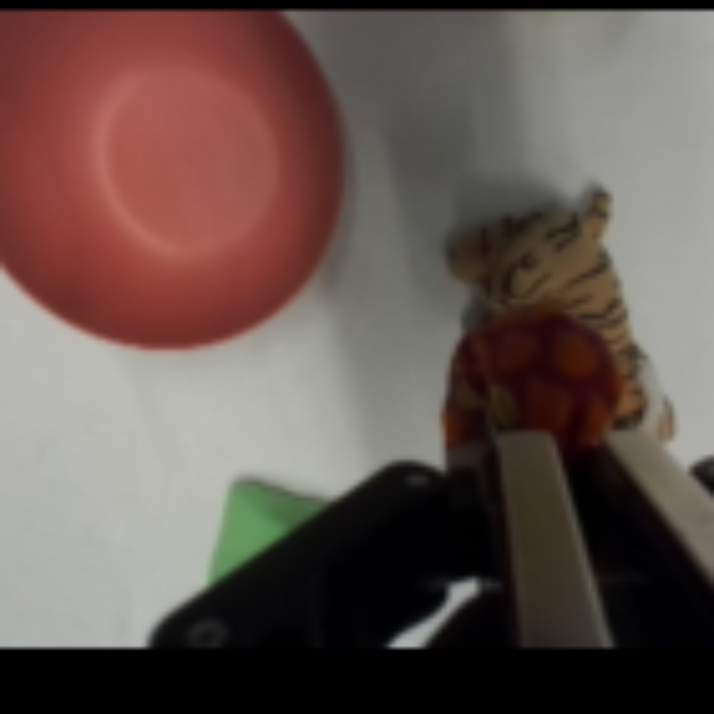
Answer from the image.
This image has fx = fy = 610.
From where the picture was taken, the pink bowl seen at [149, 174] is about 331 millimetres away.
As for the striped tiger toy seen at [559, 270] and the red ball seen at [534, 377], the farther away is the striped tiger toy.
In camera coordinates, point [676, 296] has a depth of 328 millimetres.
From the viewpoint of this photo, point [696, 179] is 312 millimetres away.
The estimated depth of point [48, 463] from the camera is 381 millimetres.
